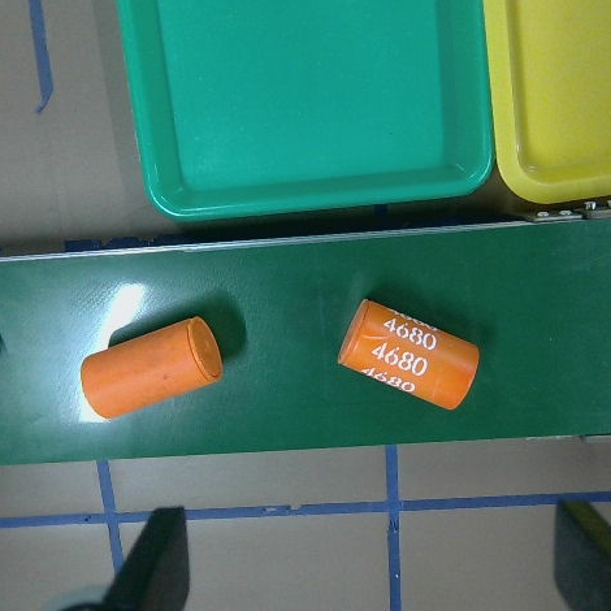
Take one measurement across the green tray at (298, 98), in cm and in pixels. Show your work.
True size ≈ 24.8 cm
Opposite edges: (133, 105), (487, 78)
Size in pixels = √((487 - 133)² + (105 - 78)²) = 355 px
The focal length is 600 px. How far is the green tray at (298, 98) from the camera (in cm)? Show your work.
Depth = focal length · true size / size in pixels = 600 · 24.8 / 355 = 41.9 cm
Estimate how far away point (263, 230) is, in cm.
46.4
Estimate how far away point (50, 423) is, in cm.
43.5
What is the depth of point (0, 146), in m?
0.460
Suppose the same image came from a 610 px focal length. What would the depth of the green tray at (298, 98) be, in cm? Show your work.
Depth = focal length · true size / size in pixels = 610 · 24.8 / 355 = 42.6 cm
